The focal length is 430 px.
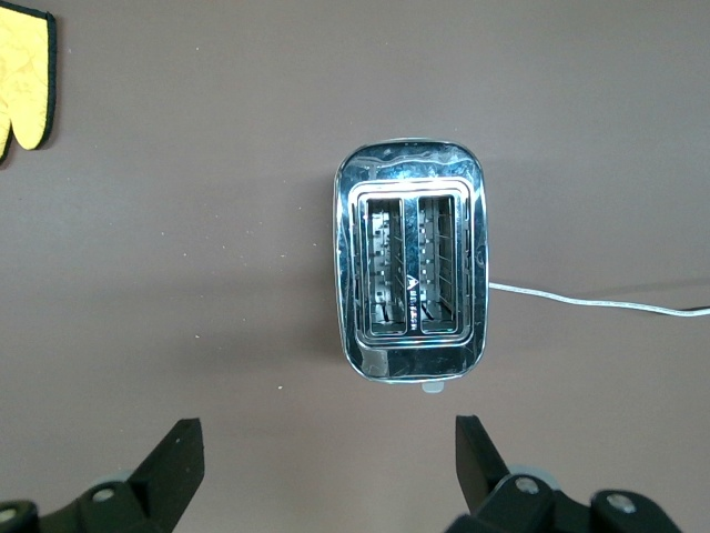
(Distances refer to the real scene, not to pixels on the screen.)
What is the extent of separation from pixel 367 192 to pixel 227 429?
1.438ft

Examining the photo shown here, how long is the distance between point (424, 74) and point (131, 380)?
0.61 meters

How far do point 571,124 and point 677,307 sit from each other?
303 millimetres

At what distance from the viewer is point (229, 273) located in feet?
2.03

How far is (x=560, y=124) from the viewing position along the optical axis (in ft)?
1.92

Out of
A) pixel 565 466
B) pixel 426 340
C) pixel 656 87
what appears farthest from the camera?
pixel 565 466

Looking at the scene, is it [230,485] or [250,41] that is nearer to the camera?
[250,41]

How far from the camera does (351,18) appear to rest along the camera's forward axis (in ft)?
1.89

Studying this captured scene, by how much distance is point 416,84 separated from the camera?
1.914ft

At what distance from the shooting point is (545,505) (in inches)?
3.84

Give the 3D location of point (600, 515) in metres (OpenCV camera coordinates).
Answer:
(0.054, 0.054, 0.094)

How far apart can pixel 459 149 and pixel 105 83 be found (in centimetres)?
50.1

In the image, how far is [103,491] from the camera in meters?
0.10

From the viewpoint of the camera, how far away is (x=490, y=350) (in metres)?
0.62

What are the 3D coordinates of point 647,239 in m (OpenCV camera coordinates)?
(0.409, -0.041, 0.601)

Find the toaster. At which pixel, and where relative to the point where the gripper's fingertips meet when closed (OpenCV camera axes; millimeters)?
(411, 261), offset (64, -67, 269)

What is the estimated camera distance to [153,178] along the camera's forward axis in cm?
60.4

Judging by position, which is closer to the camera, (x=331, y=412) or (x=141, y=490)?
(x=141, y=490)
